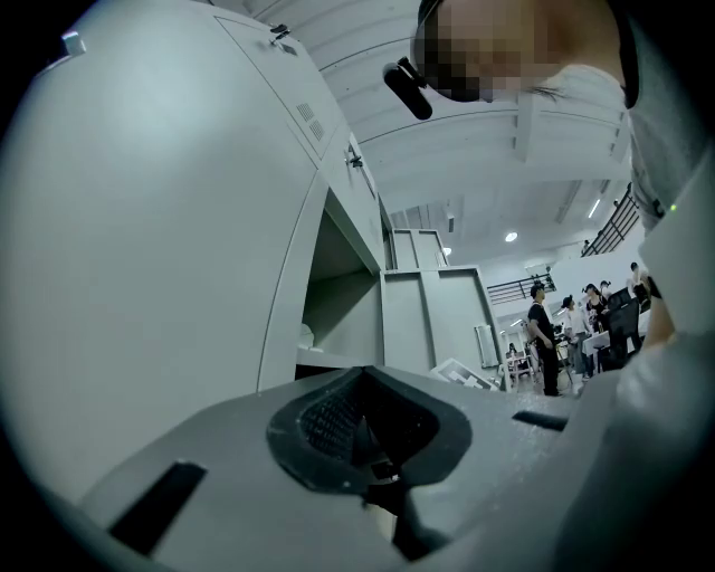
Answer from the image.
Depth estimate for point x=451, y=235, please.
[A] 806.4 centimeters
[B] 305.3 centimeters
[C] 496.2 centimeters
C
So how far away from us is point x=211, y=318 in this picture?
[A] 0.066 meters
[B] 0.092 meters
A
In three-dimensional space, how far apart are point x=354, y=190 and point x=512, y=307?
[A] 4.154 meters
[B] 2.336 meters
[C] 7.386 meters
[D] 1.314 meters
C
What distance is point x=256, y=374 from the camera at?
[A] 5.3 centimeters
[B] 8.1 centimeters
B
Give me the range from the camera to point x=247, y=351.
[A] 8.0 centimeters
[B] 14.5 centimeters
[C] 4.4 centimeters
A
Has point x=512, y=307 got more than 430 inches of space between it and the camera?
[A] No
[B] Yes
A
